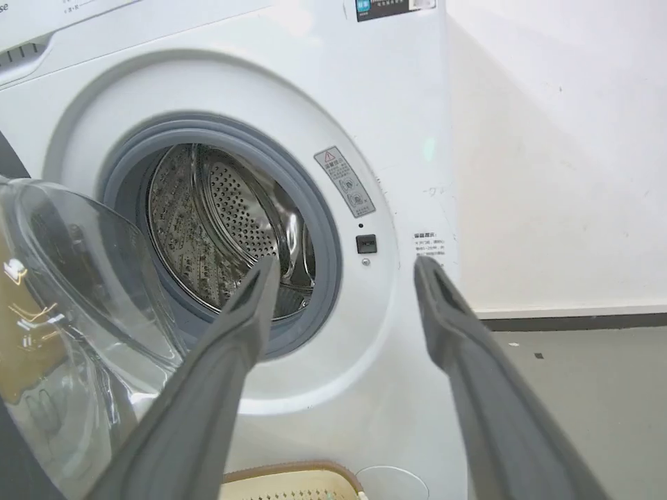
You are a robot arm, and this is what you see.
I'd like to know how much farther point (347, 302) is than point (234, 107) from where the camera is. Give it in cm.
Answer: Around 6.2 cm.
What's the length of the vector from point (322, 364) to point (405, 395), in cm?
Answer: Around 11.5 cm.
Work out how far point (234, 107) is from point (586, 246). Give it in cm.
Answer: Around 84.1 cm.
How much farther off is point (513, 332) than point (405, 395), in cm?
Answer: Around 48.8 cm.
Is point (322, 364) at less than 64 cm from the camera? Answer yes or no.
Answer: Yes.
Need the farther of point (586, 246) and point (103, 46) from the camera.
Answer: Point (586, 246).
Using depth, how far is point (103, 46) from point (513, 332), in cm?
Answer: Around 103.0 cm.
